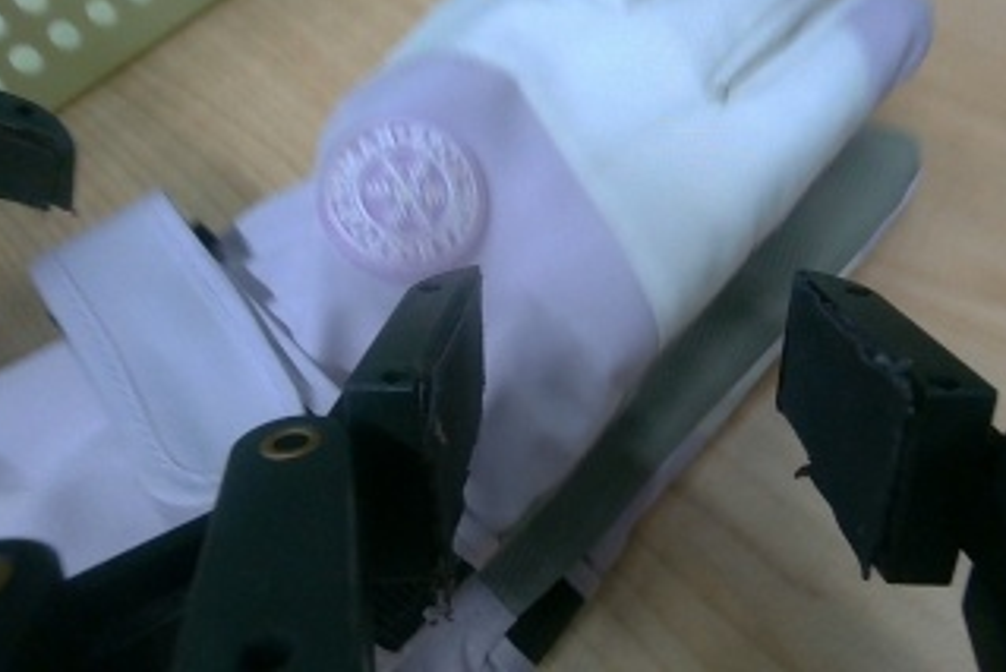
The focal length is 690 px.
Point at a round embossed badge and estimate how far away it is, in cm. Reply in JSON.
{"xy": [402, 178], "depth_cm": 12.2}
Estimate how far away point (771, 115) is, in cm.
13.2
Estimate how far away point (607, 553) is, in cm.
14.1
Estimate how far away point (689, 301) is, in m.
0.124
